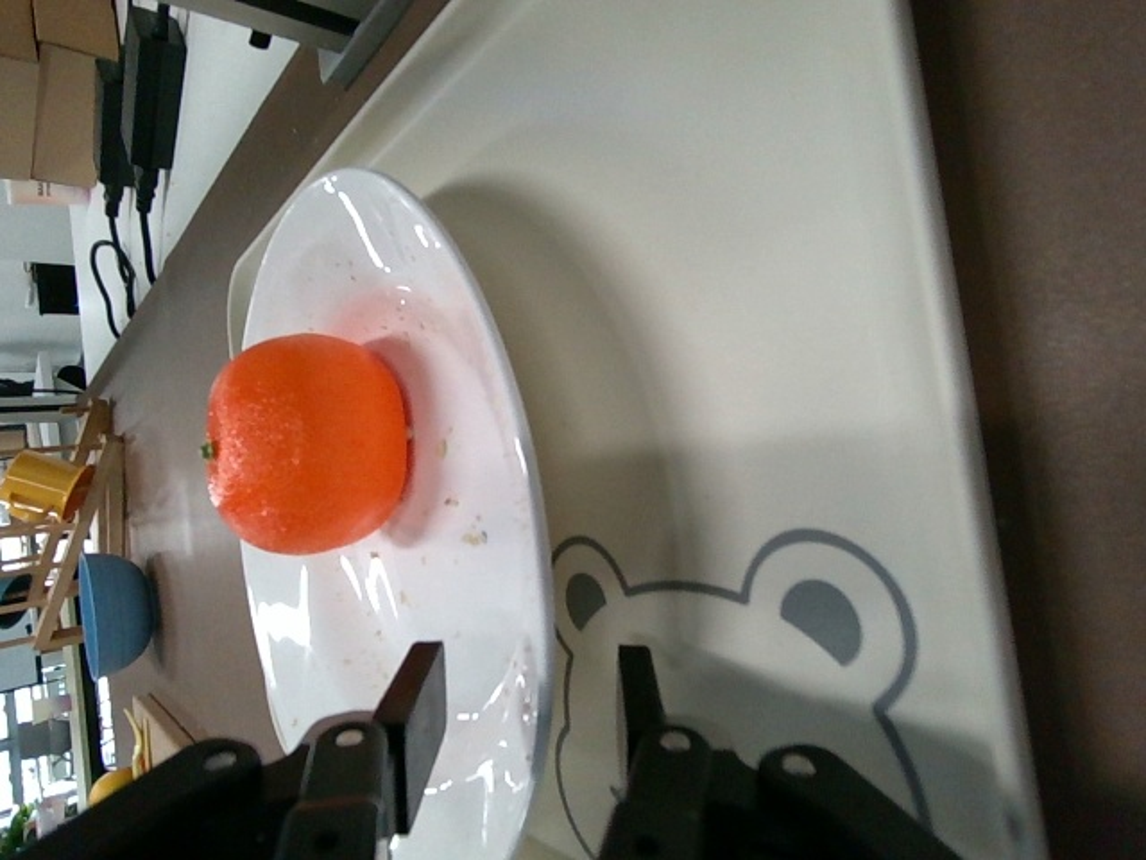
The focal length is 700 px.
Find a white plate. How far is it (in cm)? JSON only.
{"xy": [360, 264], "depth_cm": 23.1}
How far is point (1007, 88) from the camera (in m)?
0.105
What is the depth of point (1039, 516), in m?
0.105
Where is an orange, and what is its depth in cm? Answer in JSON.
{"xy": [305, 452], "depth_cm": 21.1}
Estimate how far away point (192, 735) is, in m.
0.631
